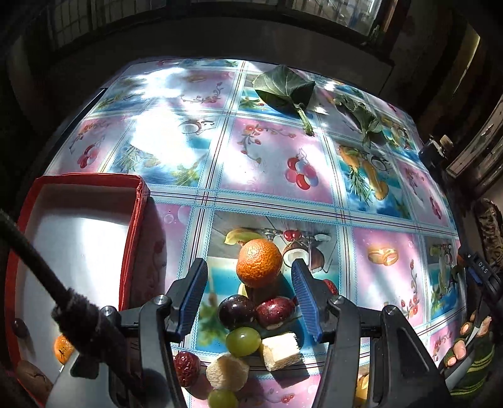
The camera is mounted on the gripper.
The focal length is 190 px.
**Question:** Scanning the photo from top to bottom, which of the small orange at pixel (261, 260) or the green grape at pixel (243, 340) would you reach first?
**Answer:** the small orange

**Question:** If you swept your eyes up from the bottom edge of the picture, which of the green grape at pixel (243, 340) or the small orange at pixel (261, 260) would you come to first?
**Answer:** the green grape

